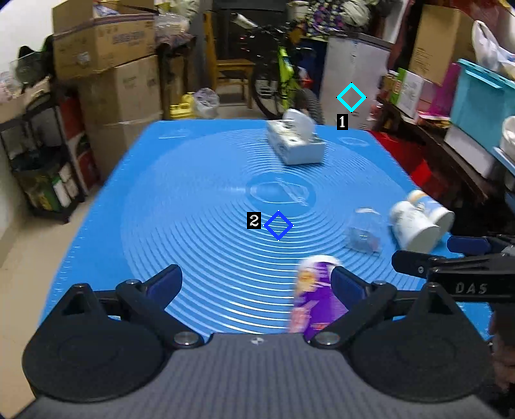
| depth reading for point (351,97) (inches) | 53.7 |
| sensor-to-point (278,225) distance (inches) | 14.2 |
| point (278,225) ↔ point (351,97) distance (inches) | 54.6 |
